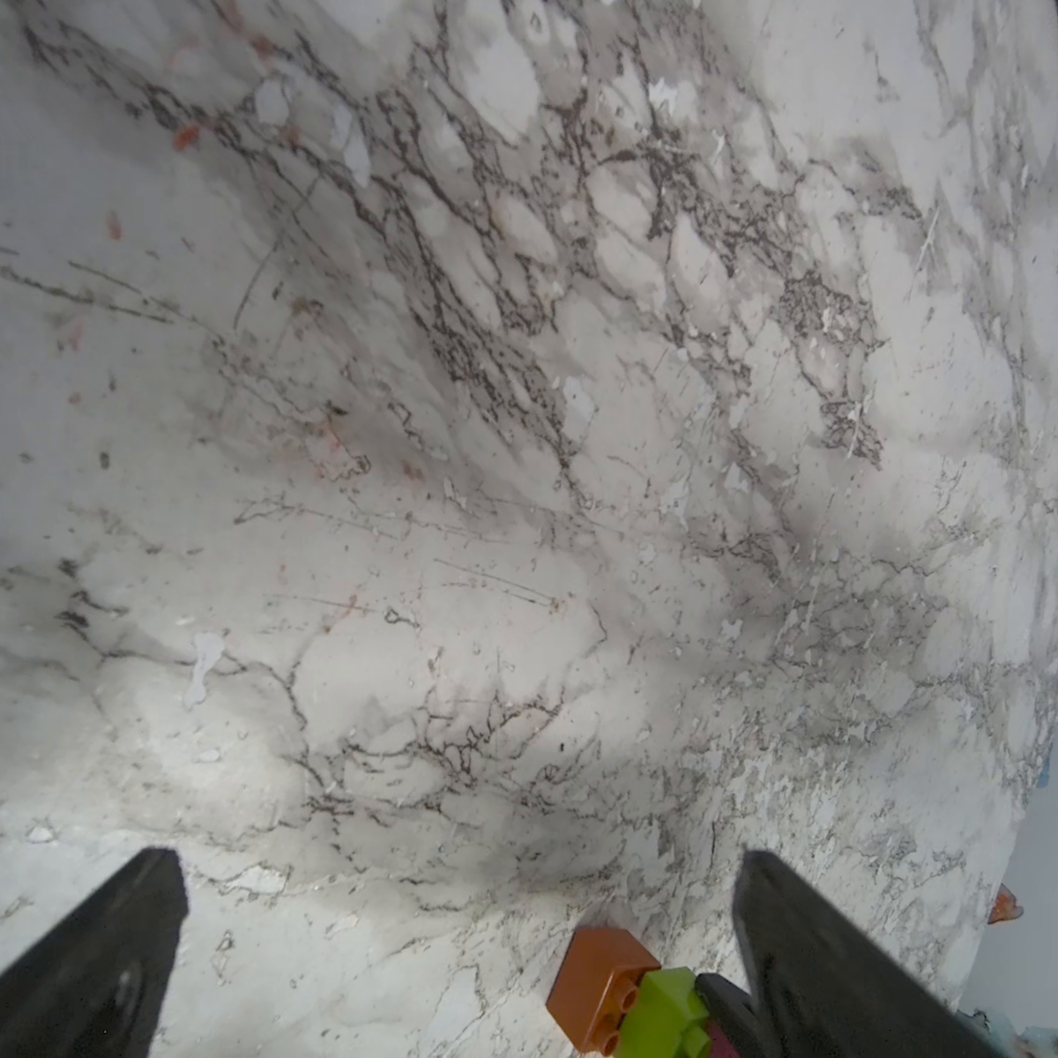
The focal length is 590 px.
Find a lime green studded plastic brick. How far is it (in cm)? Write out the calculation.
Position in the image: (655, 1023)
Edges: (628, 1013), (706, 1013)
Size in the image = 706 - 628 = 78 px
Real size ≈ 2.6 cm
Depth = focal length * real size / size in the image = 590 * 2.6 / 78 = 19.7 cm
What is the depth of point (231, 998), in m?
0.152
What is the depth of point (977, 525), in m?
0.368
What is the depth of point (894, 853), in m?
0.394
